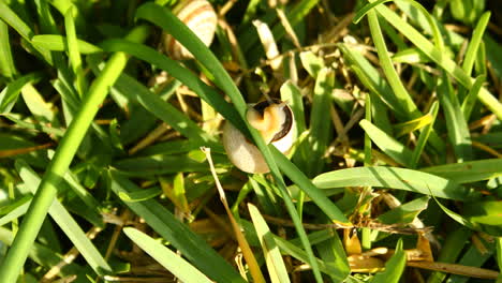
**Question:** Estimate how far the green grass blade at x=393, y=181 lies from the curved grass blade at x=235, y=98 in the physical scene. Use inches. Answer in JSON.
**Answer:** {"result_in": 1.7}

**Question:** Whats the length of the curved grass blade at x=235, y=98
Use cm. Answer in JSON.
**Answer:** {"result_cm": 6.8}

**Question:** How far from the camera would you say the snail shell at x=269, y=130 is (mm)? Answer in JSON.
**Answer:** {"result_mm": 189}

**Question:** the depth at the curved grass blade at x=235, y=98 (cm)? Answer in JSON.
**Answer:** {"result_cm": 18.1}

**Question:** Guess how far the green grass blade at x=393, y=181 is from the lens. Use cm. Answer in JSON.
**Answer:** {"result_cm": 19.9}

